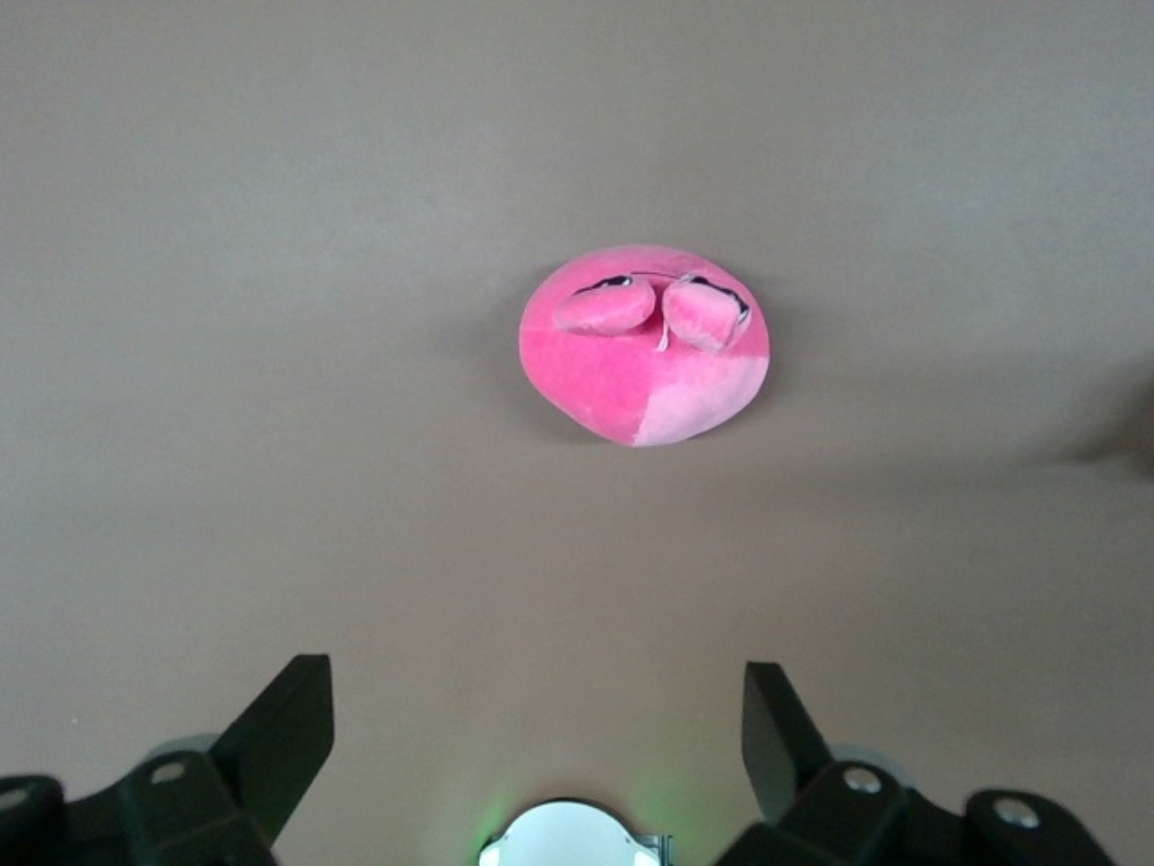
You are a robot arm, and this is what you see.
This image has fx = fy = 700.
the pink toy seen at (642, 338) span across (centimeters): 17.3
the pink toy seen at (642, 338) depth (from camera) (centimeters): 42.8
